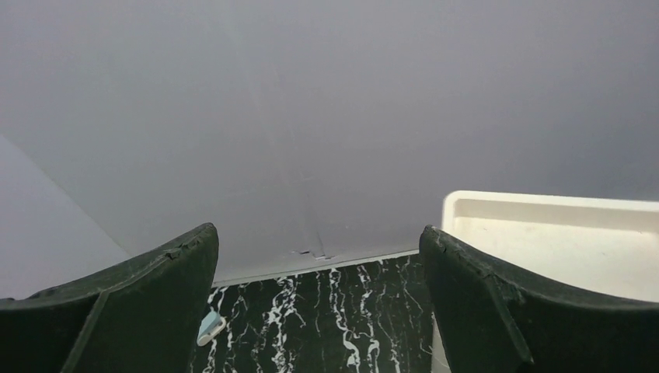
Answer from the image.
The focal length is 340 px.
Query: Find the difference in distance from the camera, point column 263, row 311 versus point column 33, row 216. Give it in m. Leave out the unit.
Result: 0.187
Query: Give me the depth of point column 287, row 29. Give it in m. Leave out the unit.
Result: 0.437
Query: In this picture, how far from the camera is point column 566, row 191, in m? Leave out the unit.
Result: 0.676
Query: Depth check: which is nearer the camera, point column 264, row 259 or point column 609, row 76?
Result: point column 609, row 76
Query: Give me the range from the camera to point column 448, row 134. Give it in m. Leave out the unit.
Result: 0.563
Query: Distance of point column 609, row 76 relative to point column 566, row 191, in m? Leave out the unit.
Result: 0.248
Query: Determine the distance from point column 264, row 259 to point column 287, row 29. Give it in m. Leave out the unit.
Result: 0.488
